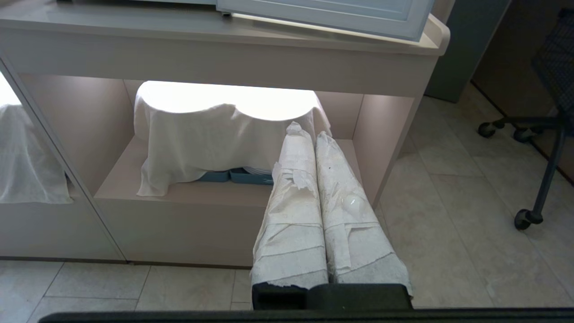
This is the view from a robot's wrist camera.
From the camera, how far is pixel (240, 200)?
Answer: It's 0.889 m away.
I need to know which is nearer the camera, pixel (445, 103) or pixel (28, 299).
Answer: Pixel (28, 299), by the look of it.
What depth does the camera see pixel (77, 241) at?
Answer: I'd estimate 1.015 m.
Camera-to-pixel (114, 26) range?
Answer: I'd estimate 0.518 m.
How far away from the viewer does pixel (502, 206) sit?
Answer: The depth is 1.471 m.
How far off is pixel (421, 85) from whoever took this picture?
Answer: Close to 0.595 m.
